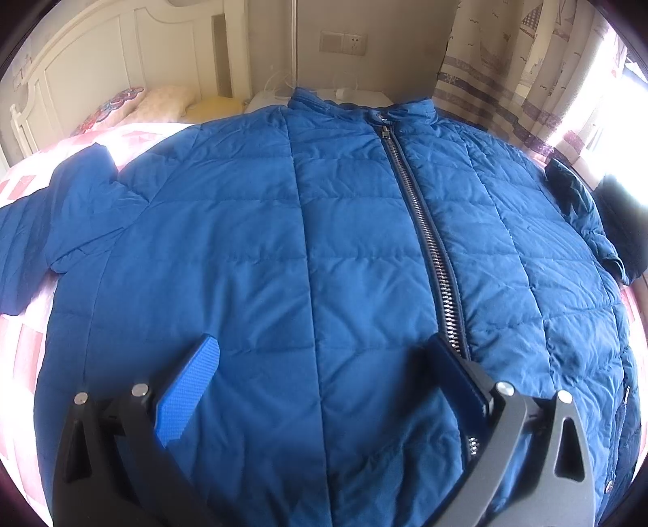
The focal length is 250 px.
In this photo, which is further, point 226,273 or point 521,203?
point 521,203

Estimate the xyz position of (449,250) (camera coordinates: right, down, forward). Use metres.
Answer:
(0.076, -0.010, 0.137)

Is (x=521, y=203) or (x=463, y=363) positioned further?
(x=521, y=203)

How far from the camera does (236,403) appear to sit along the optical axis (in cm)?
8.6

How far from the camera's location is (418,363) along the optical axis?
10.0 centimetres

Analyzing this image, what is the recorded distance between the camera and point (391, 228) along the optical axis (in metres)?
0.147

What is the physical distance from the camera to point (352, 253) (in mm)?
135

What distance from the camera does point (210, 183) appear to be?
0.168m

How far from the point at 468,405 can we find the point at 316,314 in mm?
76

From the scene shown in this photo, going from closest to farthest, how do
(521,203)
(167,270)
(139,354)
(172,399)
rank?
(172,399) → (139,354) → (167,270) → (521,203)

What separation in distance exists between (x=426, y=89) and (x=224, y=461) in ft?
3.933

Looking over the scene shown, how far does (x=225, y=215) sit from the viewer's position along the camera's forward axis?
0.149 metres

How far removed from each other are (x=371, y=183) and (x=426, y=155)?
0.245ft

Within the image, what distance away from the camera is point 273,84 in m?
0.753

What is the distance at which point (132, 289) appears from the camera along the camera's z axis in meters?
0.113

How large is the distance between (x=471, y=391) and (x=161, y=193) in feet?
0.737

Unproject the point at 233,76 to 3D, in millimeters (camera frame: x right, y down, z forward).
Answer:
(-330, -701, 680)

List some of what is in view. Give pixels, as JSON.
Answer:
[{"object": "wall socket", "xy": [342, 41]}, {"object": "pink patterned cover", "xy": [23, 343]}]
